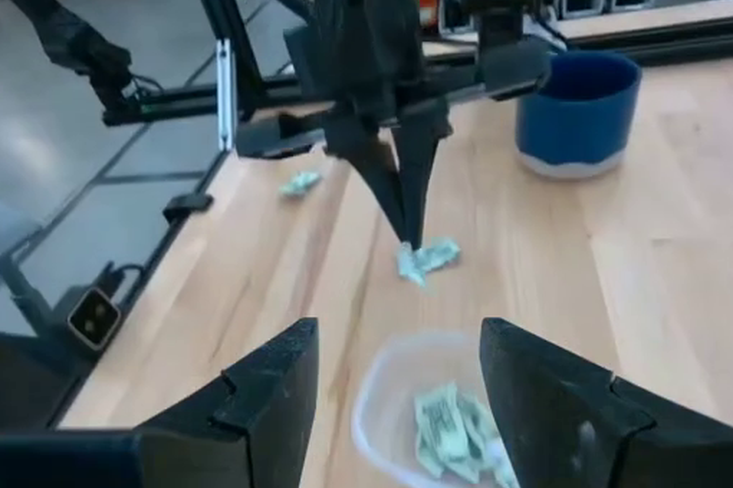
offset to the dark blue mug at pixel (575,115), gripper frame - Right 18 cm, up 3 cm, forward 32 cm
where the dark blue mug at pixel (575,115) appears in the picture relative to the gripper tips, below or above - Above
